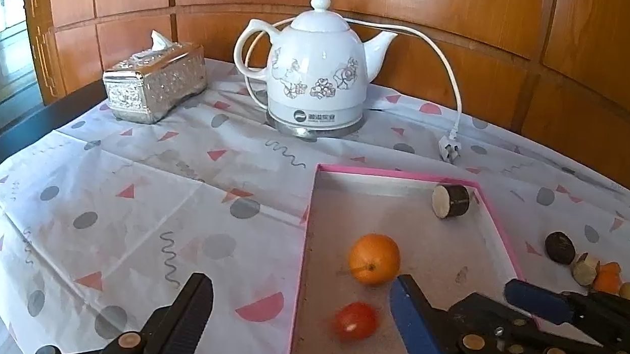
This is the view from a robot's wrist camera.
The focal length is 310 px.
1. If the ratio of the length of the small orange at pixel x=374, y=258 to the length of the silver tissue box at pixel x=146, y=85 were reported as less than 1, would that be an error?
no
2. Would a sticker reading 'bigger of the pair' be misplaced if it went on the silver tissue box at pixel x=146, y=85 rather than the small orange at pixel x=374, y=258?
no
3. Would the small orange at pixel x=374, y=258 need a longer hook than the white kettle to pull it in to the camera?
no
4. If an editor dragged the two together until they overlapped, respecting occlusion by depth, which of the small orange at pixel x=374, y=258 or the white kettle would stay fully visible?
the small orange
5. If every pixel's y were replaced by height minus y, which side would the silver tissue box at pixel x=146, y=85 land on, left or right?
left
